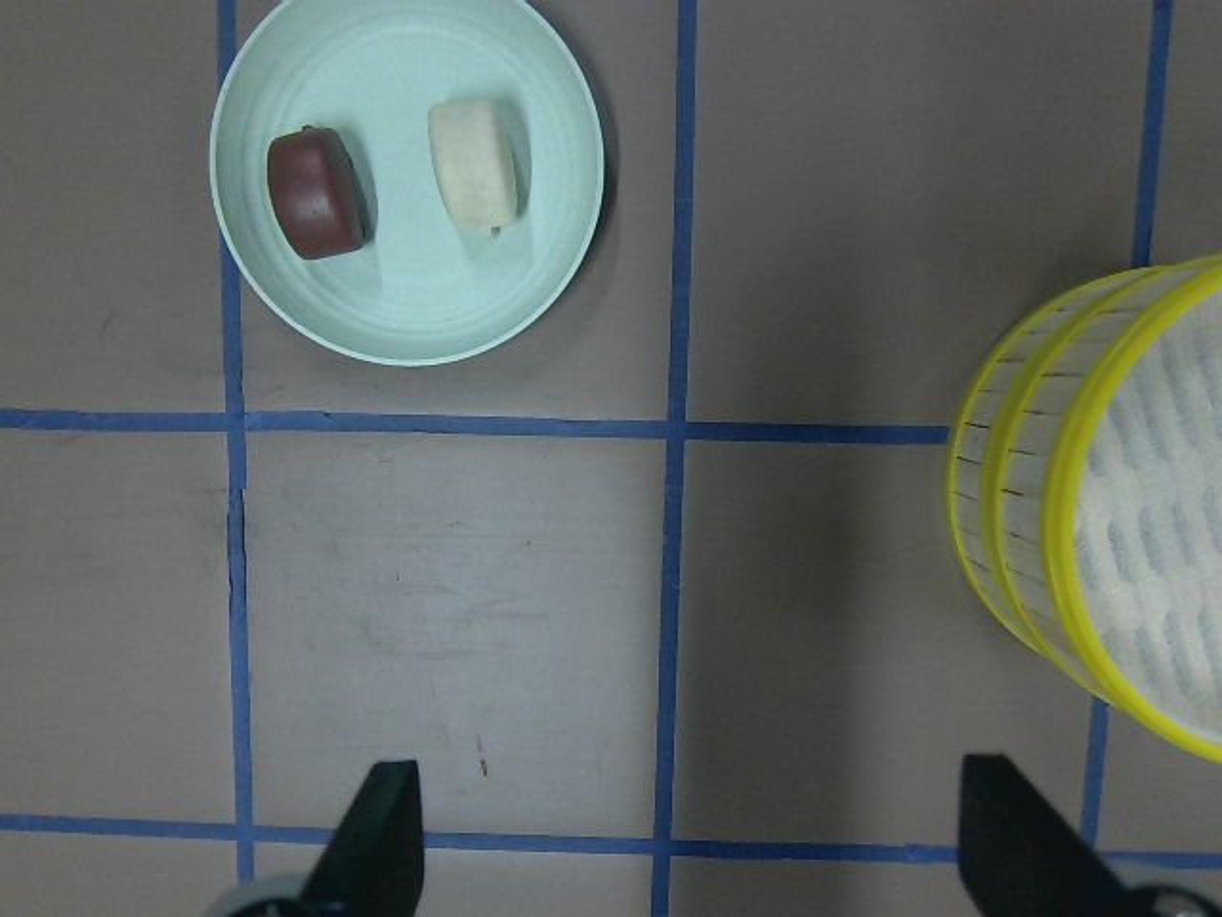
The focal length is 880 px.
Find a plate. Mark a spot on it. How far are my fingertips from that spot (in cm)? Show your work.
Where the fingertips would meet: at (684, 778), depth ≈ 16.0 cm
Plate: at (430, 291), depth ≈ 47.0 cm
Forward = object depth − fingertip depth = 47.0 − 16.0 = 31.0 cm
Right of the fingertips ≈ -11.2 cm
Down from the fingertips ≈ -14.7 cm
Total distance = √(forward² + right² + down²) = √(31.0² + (-11.2)² + (-14.7)²) = 36.1 cm
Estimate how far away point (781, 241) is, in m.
0.467
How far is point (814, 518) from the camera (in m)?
0.483
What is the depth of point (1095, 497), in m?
0.375
